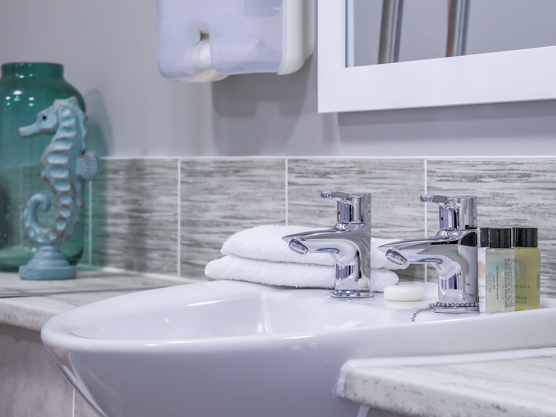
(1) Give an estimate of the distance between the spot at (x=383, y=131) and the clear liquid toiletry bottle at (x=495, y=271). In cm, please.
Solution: Around 26.8 cm.
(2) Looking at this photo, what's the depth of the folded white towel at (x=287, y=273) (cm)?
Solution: Around 116.2 cm.
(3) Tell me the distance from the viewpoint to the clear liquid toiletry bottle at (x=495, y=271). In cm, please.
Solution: Around 101.2 cm.
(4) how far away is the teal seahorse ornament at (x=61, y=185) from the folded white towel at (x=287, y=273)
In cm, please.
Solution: Around 39.4 cm.
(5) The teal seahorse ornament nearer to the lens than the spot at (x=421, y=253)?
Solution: No.
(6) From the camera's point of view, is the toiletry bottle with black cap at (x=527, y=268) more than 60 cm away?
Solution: Yes.
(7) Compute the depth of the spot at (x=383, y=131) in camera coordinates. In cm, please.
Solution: Around 122.7 cm.
